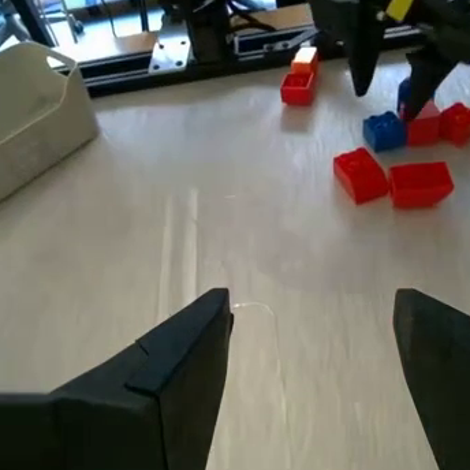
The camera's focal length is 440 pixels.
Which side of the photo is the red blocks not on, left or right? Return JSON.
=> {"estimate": "left"}
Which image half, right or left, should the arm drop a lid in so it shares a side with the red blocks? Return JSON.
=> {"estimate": "right"}
